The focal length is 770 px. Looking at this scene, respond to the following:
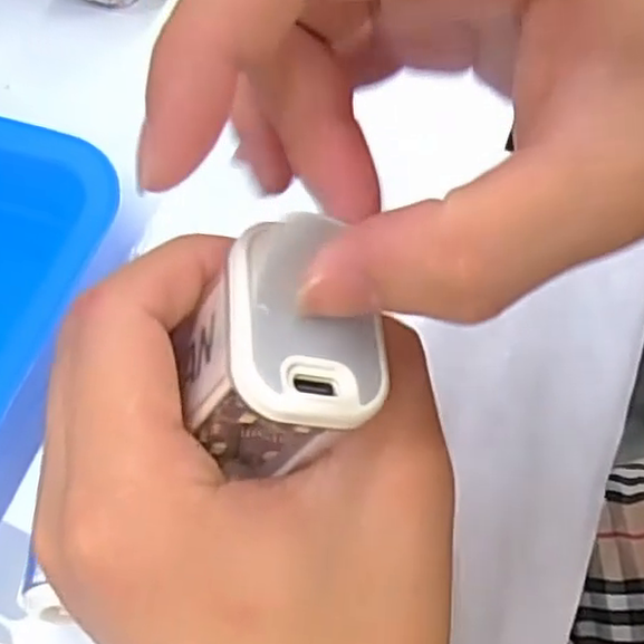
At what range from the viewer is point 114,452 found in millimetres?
133

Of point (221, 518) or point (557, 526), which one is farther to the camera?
point (557, 526)

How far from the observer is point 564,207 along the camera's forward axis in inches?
4.73

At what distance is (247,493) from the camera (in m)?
0.142

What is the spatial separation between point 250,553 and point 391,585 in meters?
0.027

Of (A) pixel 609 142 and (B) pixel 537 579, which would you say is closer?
(A) pixel 609 142

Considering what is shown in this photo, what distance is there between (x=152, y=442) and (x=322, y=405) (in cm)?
3.1

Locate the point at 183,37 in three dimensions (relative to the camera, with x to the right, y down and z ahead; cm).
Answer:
(-2.0, -4.1, 10.8)

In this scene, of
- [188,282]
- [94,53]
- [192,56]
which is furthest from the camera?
[94,53]

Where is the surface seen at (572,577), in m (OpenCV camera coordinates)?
(0.079, 0.080, 0.254)

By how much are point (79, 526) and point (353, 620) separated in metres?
0.051

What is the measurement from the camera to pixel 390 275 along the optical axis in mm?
126

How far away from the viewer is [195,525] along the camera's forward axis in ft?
0.439

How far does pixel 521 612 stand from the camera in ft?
0.821

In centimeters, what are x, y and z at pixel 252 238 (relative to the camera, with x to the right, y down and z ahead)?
(-1.3, -1.6, 14.1)

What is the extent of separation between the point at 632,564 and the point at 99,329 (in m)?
0.348

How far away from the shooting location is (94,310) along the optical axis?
0.140 meters

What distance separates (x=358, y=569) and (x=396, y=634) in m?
0.014

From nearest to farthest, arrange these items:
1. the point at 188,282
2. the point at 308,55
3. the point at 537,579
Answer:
the point at 308,55 → the point at 188,282 → the point at 537,579

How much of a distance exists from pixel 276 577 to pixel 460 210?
0.231 feet

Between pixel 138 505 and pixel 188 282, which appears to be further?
pixel 188 282

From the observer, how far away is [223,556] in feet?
0.441

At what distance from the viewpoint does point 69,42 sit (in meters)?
0.373
